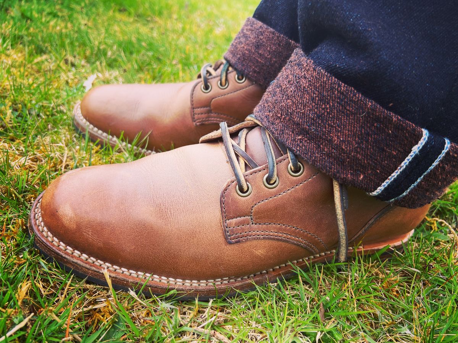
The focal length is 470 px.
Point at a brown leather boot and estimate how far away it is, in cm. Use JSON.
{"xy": [210, 216], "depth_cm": 34.2}
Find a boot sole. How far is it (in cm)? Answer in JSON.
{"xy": [171, 283], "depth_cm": 34.4}
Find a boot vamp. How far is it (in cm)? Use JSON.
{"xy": [158, 215], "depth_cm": 33.8}
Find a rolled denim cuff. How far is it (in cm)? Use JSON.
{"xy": [259, 52], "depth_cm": 45.0}
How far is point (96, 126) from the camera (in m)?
0.481
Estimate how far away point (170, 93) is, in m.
0.493
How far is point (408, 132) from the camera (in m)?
0.309
